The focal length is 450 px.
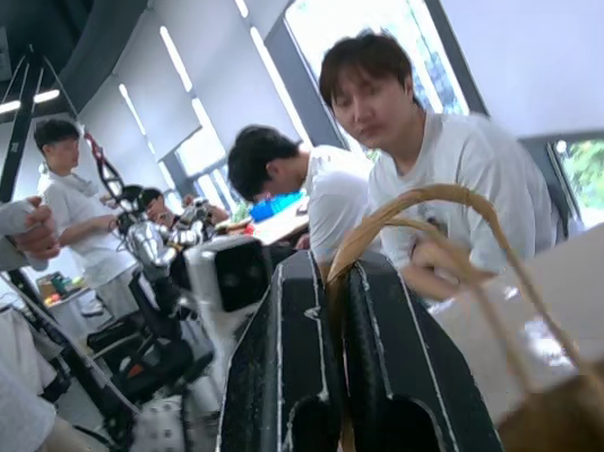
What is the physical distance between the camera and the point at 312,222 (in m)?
1.253

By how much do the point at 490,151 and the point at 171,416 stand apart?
784 mm

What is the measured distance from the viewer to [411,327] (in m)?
0.069

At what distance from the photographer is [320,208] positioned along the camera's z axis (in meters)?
1.216

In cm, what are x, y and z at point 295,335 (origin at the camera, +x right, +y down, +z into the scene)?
(-0.1, 1.6, 6.6)

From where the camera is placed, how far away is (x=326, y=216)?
121.1cm

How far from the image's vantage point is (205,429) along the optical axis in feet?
1.017

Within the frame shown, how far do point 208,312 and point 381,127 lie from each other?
29.02 inches

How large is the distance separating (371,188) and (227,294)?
891 millimetres

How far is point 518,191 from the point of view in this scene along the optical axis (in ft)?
2.878

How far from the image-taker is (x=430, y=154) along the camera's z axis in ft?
3.149

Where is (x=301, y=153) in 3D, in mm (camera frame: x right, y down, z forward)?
(-2, -217, 1318)

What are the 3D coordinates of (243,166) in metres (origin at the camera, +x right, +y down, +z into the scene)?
(-0.169, -0.172, 1.280)

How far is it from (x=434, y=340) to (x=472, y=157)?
905 mm

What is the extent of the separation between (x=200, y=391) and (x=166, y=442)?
1.70 inches

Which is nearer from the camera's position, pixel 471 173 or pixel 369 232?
pixel 369 232

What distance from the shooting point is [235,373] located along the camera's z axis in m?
0.067

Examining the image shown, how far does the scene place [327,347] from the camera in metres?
0.065

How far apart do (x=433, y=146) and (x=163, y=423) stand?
79.9 cm

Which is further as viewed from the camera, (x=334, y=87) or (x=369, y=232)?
(x=334, y=87)
